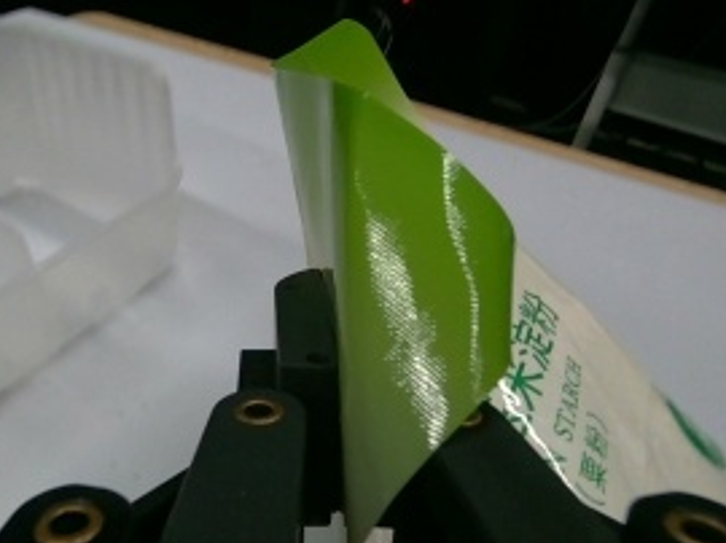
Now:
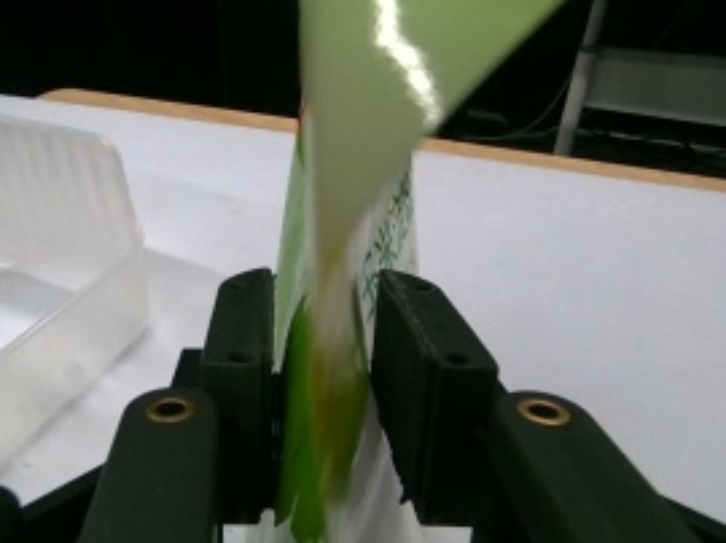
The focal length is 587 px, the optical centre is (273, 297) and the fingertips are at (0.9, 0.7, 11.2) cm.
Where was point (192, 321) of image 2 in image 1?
[215, 265]
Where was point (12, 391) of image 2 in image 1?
[40, 308]
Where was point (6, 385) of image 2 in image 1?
[36, 302]
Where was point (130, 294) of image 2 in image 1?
[160, 230]
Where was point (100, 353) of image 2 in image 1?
[125, 283]
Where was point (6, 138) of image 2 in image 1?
[52, 55]
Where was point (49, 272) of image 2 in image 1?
[77, 198]
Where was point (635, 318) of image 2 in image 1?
[646, 320]
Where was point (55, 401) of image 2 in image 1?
[77, 324]
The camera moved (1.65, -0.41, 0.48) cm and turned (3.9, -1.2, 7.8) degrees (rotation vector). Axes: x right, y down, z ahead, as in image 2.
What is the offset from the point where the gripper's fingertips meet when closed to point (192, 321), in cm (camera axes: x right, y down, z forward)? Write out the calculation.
In image 1: (215, 265)
Lens distortion: small
Corrected for the turn = (215, 265) rotated by (-3.9, 1.2, -7.8) degrees = (226, 312)
Parallax in x = 226 - 192 = 34 px
Pixels from centre = 226 - 273 = -47 px
Depth = (focal length * move right - pixels from centre * move ahead) / parallax = (587 * 1.65 - (-47) * 0.48) / 34 = (968.55 - (-22.56)) / 34 = 991.11 / 34 = 29.2 cm
Right of the camera = (x - centre x) * depth / focal length = (192 - 273) * 29.2 / 587 = -4.0 cm
Down from the camera = (y - centre y) * depth / focal length = (321 - 297) * 29.2 / 587 = 1.2 cm
Offset = (right, down, depth) - fingertips = (-4.0, 1.2, 29.2) - (0.9, 0.7, 11.2) = (-4.9, 0.5, 18.0) cm
Between the fingers? no
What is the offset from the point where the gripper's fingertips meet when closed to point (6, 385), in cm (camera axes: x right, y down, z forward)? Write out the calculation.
In image 1: (36, 302)
Lens distortion: small
Corrected for the turn = (36, 302) rotated by (-3.9, 1.2, -7.8) degrees = (55, 373)
Parallax in x = 55 - 6 = 49 px
Pixels from centre = 55 - 273 = -218 px
Depth = (focal length * move right - pixels from centre * move ahead) / parallax = (587 * 1.65 - (-218) * 0.48) / 49 = (968.55 - (-104.64)) / 49 = 1073.19 / 49 = 21.9 cm
Right of the camera = (x - centre x) * depth / focal length = (6 - 273) * 21.9 / 587 = -10.0 cm
Down from the camera = (y - centre y) * depth / focal length = (385 - 297) * 21.9 / 587 = 3.3 cm
Offset = (right, down, depth) - fingertips = (-10.0, 3.3, 21.9) - (0.9, 0.7, 11.2) = (-10.9, 2.6, 10.7) cm
Between the fingers? no
